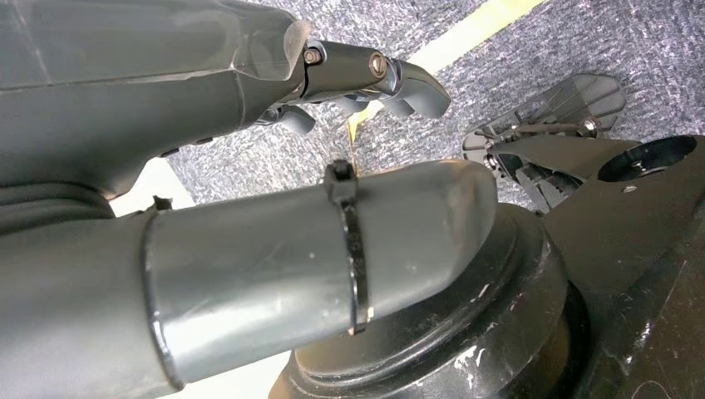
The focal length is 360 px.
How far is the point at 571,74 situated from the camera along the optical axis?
1.673 feet

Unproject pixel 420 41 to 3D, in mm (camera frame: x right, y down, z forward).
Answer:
(111, -265, 589)

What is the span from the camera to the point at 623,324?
0.382ft

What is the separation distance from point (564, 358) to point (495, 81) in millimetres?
532

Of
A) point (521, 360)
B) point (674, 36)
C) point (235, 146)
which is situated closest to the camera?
point (521, 360)

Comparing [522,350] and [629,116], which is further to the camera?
[629,116]

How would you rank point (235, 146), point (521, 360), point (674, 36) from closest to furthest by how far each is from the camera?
1. point (521, 360)
2. point (674, 36)
3. point (235, 146)

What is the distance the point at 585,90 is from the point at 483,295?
524 millimetres

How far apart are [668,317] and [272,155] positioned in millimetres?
805

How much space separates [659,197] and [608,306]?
0.081 meters

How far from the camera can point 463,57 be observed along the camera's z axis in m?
0.569

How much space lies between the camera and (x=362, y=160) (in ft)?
2.424

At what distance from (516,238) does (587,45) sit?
0.509 metres

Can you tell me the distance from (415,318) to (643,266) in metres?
0.092

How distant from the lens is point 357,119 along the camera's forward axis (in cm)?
70.4

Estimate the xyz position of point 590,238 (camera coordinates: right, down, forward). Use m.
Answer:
(0.111, 0.017, 0.166)

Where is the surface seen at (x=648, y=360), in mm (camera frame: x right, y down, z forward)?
(94, 50, 113)

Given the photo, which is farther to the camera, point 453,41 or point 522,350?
point 453,41

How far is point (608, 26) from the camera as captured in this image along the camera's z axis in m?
0.469

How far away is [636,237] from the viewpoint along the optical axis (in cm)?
15.0

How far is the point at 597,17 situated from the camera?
18.58 inches

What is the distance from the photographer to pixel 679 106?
0.470m

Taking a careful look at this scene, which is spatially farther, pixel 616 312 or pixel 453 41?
pixel 453 41
